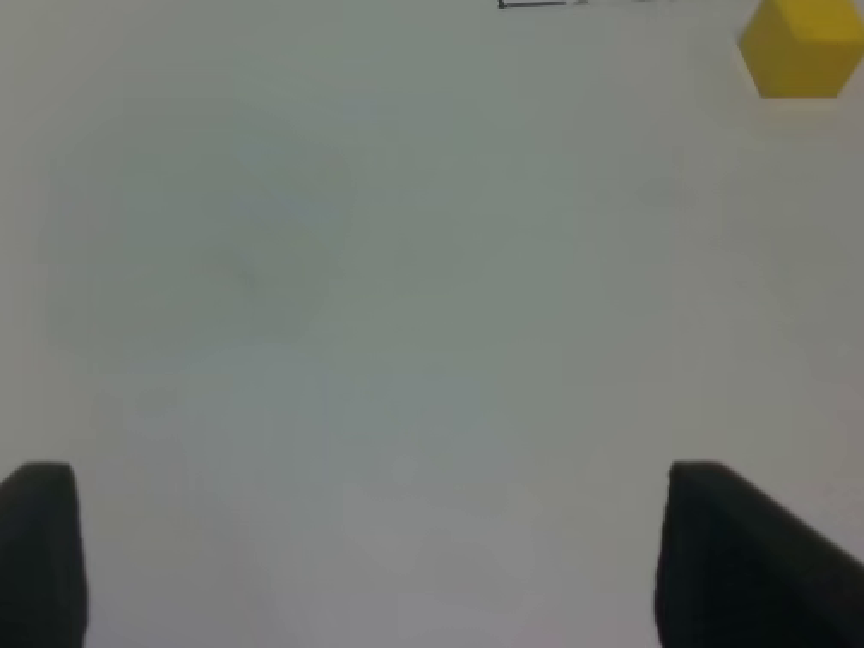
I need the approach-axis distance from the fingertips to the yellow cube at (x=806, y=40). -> I'd say 37.1 centimeters.
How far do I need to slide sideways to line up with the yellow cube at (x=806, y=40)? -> Something like 20.5 centimeters right.
